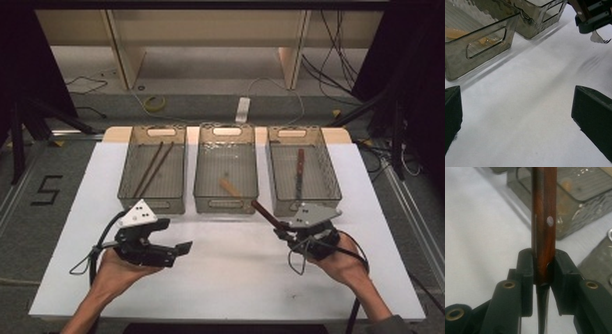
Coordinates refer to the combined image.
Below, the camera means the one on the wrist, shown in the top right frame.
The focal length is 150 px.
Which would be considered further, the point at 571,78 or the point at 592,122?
the point at 571,78

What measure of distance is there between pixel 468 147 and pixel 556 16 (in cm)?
35.9

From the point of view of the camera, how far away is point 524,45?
1.081 ft

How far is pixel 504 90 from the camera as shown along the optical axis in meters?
0.243

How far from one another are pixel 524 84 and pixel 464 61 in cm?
10.6

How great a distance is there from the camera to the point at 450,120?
74 millimetres

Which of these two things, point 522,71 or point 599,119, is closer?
point 599,119

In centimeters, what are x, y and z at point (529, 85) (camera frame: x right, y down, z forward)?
(0.1, 0.3, 26.6)

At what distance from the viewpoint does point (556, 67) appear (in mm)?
312

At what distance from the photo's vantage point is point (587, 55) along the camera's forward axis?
366mm

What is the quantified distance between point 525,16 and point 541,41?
6.8 centimetres

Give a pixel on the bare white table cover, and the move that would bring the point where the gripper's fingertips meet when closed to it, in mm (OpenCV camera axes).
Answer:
(525, 115), offset (3, 40, 114)

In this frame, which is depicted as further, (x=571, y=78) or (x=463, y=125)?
(x=571, y=78)

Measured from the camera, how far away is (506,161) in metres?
0.182

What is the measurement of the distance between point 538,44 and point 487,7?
5.24 inches

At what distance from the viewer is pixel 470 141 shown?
182mm

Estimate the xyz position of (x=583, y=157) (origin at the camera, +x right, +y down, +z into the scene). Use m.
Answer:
(0.073, 0.099, 0.214)

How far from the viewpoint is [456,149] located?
172 millimetres
